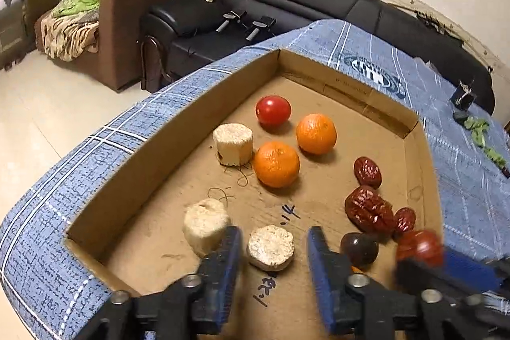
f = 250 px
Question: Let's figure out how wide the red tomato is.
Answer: 32 millimetres.

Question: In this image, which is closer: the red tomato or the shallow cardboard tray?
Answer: The shallow cardboard tray.

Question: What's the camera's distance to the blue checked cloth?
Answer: 135 millimetres.

